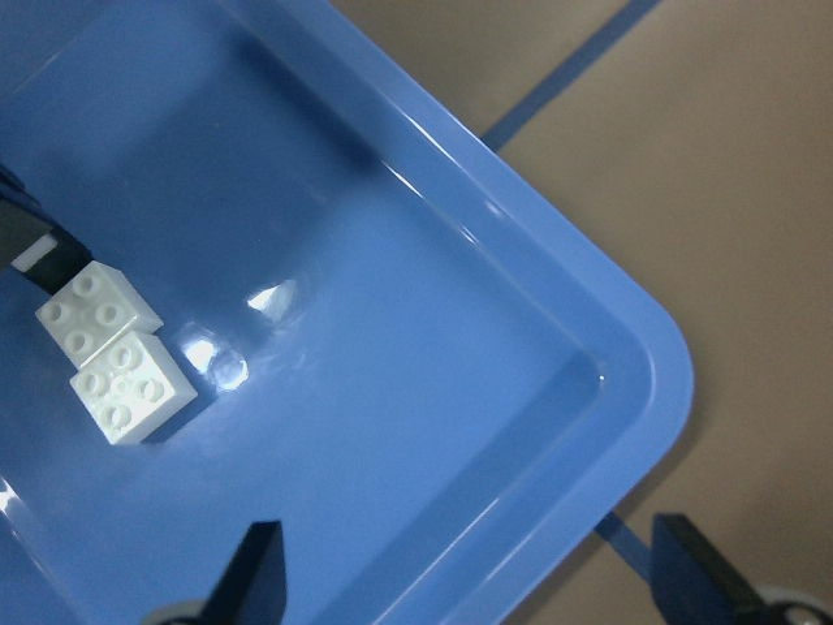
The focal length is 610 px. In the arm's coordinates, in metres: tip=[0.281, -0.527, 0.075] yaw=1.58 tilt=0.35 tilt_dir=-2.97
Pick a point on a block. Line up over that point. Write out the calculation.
Block: pixel (132, 387)
Going straight down, the gripper lands at: (463, 508)
Gap right in the image ≈ -0.124 m
Gap up in the image ≈ 0.047 m
Image right, in the arm's axes = (cos(yaw), sin(yaw)) = (cos(1.58), sin(1.58)) = (-0.009, 1.000)
Image up, in the arm's axes = (-sin(yaw), cos(yaw)) = (-1.000, -0.009)
Move = gap right × image right + gap up × image up = -0.124 × (-0.009, 1.000) + 0.047 × (-1.000, -0.009) = (-0.046, -0.124) m
Goal = tip + move = (0.281, -0.527) + (-0.046, -0.124) = (0.235, -0.651) m
Distance to move = √((-0.046)² + (-0.124)²) = 0.132 m
Lined up to begin with (within 0.02 m)? 0.132 ≥ 0.02, so no
